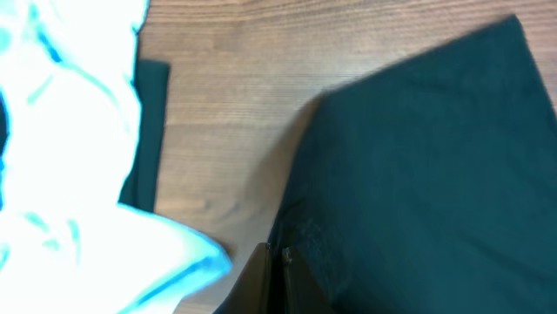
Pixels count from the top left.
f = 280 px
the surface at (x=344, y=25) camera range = 13 in.
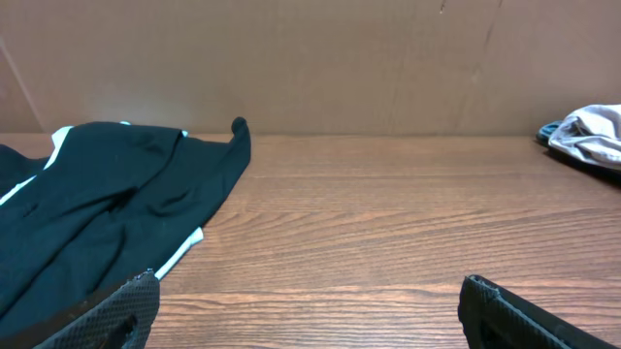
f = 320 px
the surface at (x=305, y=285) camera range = 12 in.
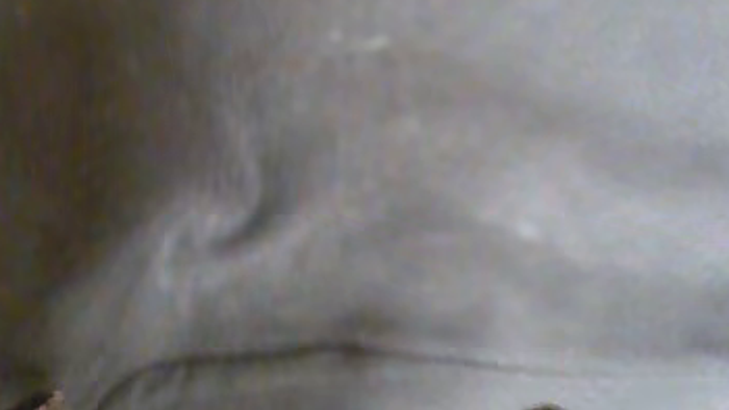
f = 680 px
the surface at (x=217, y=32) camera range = 5 in.
